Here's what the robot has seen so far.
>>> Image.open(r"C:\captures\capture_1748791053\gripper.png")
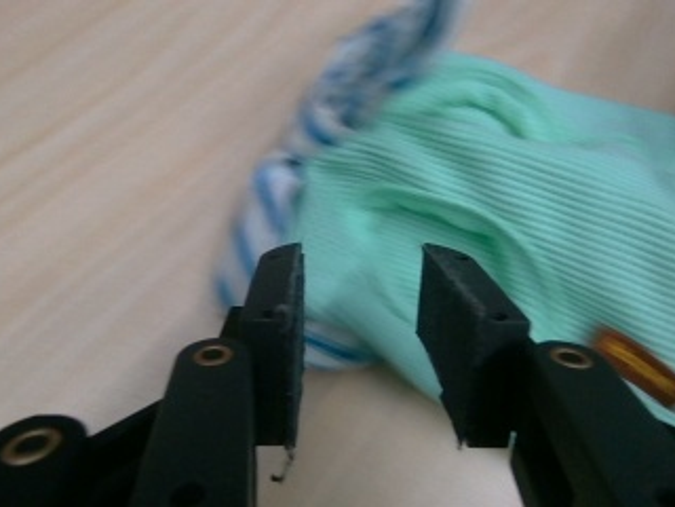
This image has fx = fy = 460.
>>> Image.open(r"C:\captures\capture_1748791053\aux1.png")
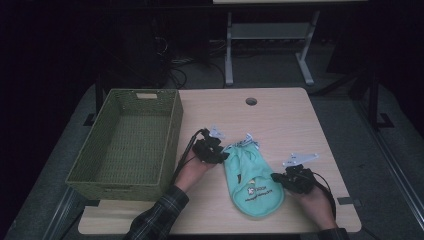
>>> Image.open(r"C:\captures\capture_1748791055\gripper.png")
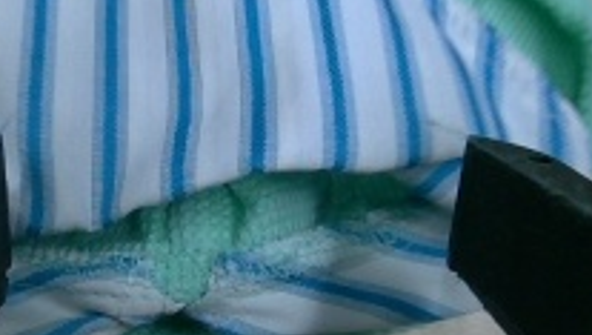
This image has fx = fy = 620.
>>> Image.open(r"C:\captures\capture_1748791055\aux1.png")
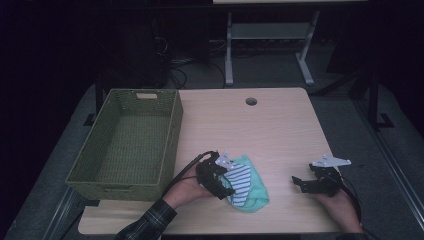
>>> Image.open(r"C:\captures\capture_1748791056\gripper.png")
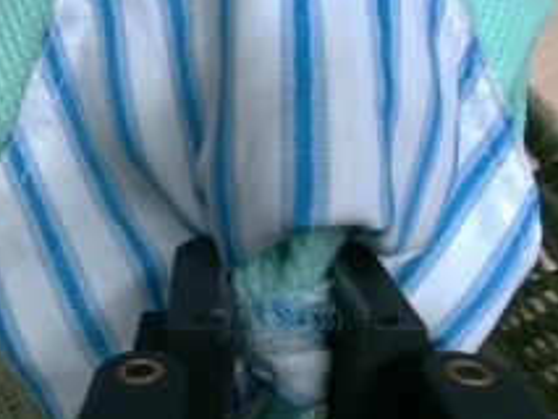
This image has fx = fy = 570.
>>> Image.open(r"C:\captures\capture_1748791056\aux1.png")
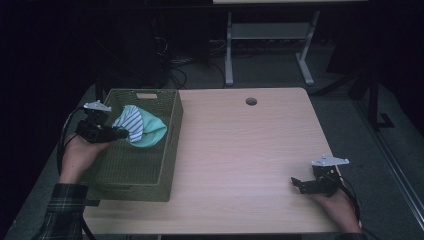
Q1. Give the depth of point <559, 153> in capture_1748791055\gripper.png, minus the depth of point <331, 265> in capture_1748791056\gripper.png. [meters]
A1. 0.021 m.

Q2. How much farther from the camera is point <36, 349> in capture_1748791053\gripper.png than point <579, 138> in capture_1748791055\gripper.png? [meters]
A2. 0.023 m.

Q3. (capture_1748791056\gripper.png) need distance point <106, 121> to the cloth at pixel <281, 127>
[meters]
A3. 0.032 m.

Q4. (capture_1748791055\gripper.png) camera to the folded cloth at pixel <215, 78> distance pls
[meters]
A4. 0.114 m.

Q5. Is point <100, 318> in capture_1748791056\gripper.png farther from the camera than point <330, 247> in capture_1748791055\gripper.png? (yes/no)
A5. No.

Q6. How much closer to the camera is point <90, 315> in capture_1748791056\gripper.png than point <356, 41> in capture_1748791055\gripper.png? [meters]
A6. 0.026 m.

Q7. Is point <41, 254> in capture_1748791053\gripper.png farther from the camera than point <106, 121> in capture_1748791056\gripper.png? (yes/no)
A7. Yes.

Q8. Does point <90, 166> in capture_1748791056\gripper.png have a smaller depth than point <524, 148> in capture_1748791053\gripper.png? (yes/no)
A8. Yes.

